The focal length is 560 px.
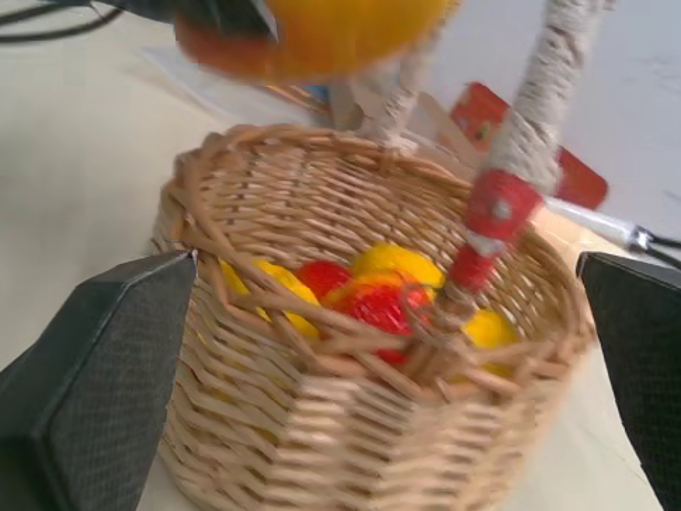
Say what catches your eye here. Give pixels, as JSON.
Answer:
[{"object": "basket", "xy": [343, 468]}]

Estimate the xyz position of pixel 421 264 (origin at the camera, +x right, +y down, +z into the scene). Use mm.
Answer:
(48, 5, 330)

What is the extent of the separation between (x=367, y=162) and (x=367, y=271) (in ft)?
0.230

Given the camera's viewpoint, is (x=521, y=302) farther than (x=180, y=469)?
Yes

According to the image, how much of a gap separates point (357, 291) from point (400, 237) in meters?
0.128

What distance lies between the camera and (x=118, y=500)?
2.75 inches

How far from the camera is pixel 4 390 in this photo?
0.059m

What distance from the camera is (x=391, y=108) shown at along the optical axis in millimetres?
329

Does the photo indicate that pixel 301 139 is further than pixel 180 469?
Yes

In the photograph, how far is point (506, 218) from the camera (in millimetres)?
154

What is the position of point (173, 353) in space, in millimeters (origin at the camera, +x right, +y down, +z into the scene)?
(-27, 16, 91)

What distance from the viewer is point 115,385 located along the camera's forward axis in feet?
0.226

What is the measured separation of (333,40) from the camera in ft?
0.655

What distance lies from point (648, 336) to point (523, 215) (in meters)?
0.079

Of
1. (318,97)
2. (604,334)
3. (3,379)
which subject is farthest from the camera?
(318,97)

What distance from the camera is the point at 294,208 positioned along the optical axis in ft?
1.114

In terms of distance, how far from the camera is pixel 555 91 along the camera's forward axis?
0.494 ft

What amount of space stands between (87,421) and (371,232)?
31.0cm
